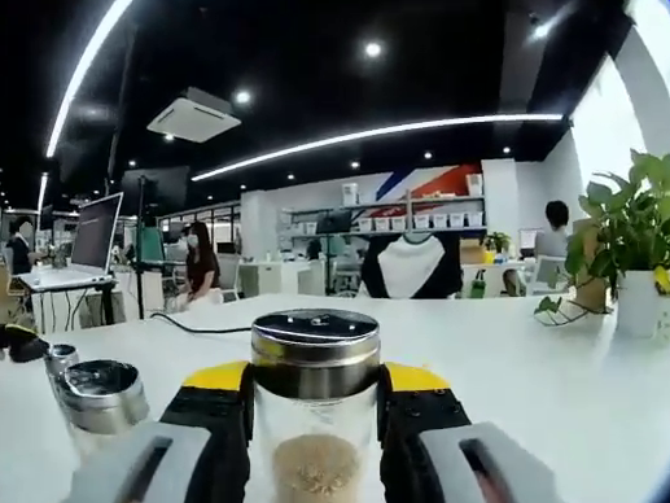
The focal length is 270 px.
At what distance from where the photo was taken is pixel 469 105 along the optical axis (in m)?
3.20

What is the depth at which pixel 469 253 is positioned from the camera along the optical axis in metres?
2.70

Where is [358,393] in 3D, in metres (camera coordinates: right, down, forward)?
(0.009, 0.052, 0.092)

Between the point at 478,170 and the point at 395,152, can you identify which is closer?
the point at 478,170

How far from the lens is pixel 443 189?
4.84 m

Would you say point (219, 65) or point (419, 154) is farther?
point (419, 154)

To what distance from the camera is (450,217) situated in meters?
4.48

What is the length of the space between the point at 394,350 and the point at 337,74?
3132mm

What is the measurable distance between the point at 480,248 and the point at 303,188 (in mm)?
4088

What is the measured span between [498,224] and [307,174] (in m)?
3.99

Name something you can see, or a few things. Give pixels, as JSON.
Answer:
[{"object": "potted plant", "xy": [639, 236]}]

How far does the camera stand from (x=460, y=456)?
0.159 feet

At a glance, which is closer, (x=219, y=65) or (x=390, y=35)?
(x=390, y=35)

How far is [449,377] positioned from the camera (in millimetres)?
348

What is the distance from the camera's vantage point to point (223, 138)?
400.4 cm

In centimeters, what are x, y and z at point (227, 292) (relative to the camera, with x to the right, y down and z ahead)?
(-102.0, 39.6, 246.6)

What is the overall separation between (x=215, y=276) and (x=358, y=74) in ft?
8.79

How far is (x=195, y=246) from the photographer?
2171mm
